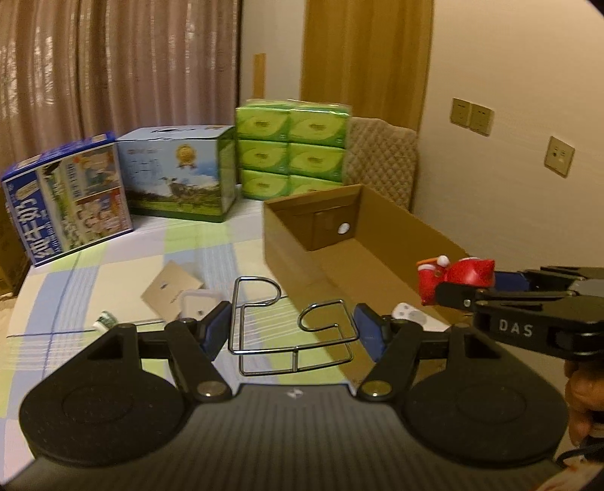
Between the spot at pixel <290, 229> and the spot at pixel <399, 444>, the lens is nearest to the spot at pixel <399, 444>.
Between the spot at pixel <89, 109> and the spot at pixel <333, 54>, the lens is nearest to the spot at pixel <333, 54>.
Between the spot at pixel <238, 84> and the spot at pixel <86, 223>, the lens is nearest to the spot at pixel <86, 223>.
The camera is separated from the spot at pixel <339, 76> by 727 mm.
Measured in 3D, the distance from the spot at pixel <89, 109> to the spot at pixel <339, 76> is 1190 mm.
